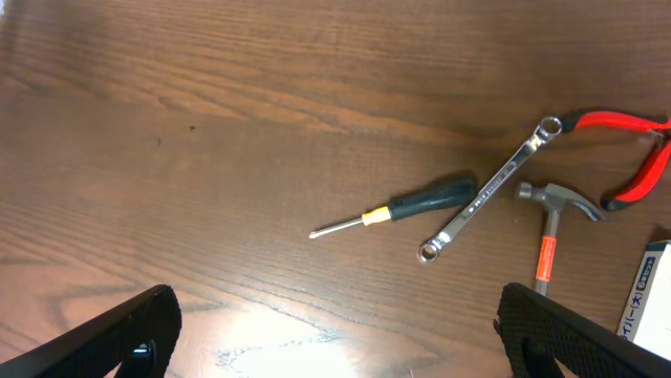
**Would you say the end effector should go up or down, in its camera view, to point directly at the box at (644,329)? Answer in a sentence.**
It has to go down to point at the box at (644,329).

**How far is the hammer at (553,195) from where the fingertips are? Tell me briefly.**
Looks like 259 mm.

**Is the silver wrench at (548,129) left or right of the robot hand? Tell me briefly.**
Right for the silver wrench at (548,129).

**How much left-right adjustment before the fingers are lined up with the box at (644,329)? Tell me briefly.**
About 224 mm right.

**The box at (644,329): still ahead of the fingertips after they advance 200 mm in the direction they face? (Y/N)**
N.

**Could you work out how far sideways the hand needs to shift to line up with the screwdriver at (453,193)? Tell me briefly.**
Should be 100 mm right.

**Teleop check — nudging the hand 100 mm forward, would it still be short of the screwdriver at (453,193)? (Y/N)**
Y.

